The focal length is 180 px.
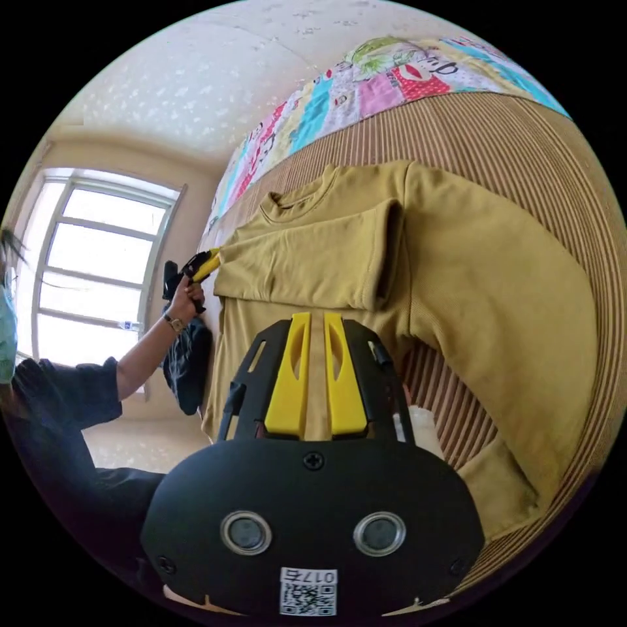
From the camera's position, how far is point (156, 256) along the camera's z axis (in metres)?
1.22

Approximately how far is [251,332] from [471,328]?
1.088 feet

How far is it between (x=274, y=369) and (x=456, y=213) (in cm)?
21.2

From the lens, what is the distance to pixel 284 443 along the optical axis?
0.05m

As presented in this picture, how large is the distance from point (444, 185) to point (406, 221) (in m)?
0.07

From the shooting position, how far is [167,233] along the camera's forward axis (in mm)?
1219

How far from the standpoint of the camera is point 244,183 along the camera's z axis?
57.9 cm

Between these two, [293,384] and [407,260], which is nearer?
[293,384]

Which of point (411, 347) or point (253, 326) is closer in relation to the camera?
point (411, 347)

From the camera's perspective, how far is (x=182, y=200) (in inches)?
47.85

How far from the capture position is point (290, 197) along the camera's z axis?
1.051ft

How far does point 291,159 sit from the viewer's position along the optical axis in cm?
36.6

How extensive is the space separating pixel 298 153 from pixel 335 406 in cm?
53.5

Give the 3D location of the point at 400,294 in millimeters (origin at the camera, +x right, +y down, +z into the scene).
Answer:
(84, -24, 166)

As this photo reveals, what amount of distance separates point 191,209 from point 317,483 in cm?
199.9

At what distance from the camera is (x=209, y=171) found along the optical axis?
126.8cm

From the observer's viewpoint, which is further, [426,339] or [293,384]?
[426,339]

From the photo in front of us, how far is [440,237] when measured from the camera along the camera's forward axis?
14.4 centimetres

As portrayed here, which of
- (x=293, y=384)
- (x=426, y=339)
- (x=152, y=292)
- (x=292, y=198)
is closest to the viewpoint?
(x=293, y=384)

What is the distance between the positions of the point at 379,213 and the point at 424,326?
12.4 centimetres

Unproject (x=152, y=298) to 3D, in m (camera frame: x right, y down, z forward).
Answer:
(-1.462, -0.183, 1.267)

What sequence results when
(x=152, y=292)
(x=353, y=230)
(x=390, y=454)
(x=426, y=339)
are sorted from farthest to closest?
(x=152, y=292), (x=353, y=230), (x=426, y=339), (x=390, y=454)

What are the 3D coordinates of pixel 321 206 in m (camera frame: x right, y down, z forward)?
(0.011, -0.180, 0.260)
